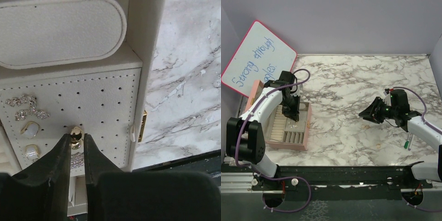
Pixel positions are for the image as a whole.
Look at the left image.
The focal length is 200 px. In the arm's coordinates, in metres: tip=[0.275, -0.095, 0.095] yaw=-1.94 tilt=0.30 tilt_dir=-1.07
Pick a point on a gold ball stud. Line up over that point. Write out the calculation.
Gold ball stud: pixel (76, 132)
Spot straight below the gripper: (64, 84)
Error right in the image ≈ 0.000 m
Error up in the image ≈ 0.002 m
Image right, in the arm's axes = (cos(yaw), sin(yaw)) = (cos(-1.94), sin(-1.94)) = (-0.361, -0.933)
Image up, in the arm's axes = (-sin(yaw), cos(yaw)) = (0.933, -0.361)
Move = error right · image right + error up · image up = 0.000 · (-0.361, -0.933) + 0.002 · (0.933, -0.361) = (0.002, -0.001) m
Goal = tip + move = (0.275, -0.095) + (0.002, -0.001) = (0.277, -0.096) m
Length of the move = √(0.002² + (-0.001)²) = 0.002 m
Lined up already (within 0.02 m)? 0.002 < 0.02, so yes
